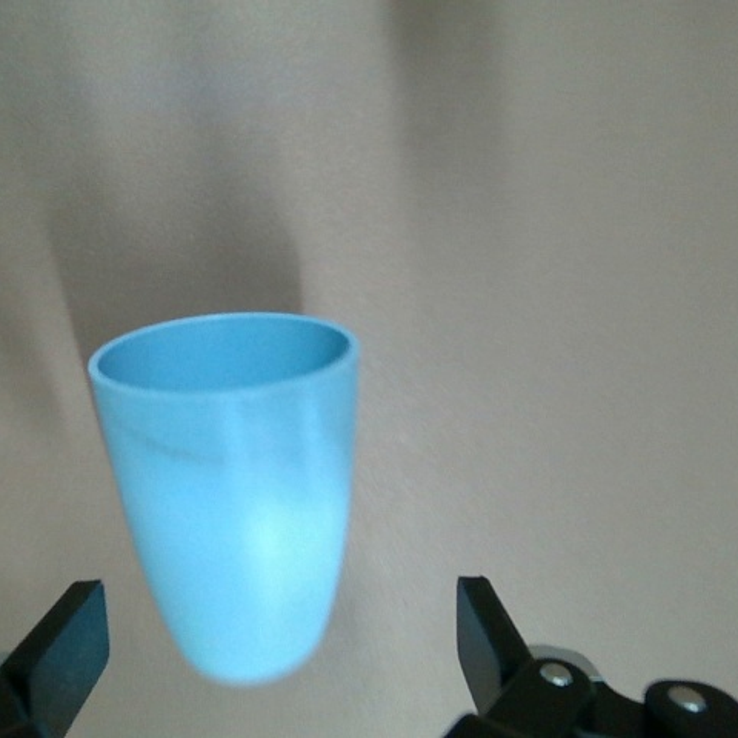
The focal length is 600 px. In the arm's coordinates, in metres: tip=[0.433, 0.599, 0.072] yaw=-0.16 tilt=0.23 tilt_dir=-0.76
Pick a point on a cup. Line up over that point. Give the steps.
Cup: at (228, 411)
Going straight down, the gripper lands at: (282, 588)
Offset right in the picture ≈ -0.013 m
Offset up in the picture ≈ 0.055 m
Picture right, in the arm's axes = (cos(yaw), sin(yaw)) = (cos(-0.16), sin(-0.16)) = (0.987, -0.159)
Picture up, in the arm's axes = (-sin(yaw), cos(yaw)) = (0.159, 0.987)
Move = offset right × picture right + offset up × picture up = -0.013 × (0.987, -0.159) + 0.055 × (0.159, 0.987) = (-0.004, 0.056) m
Goal = tip + move = (0.433, 0.599) + (-0.004, 0.056) = (0.429, 0.655) m
Distance to move = √((-0.004)² + 0.056²) = 0.056 m
Lined up already (within 0.02 m)? 0.056 ≥ 0.02, so no
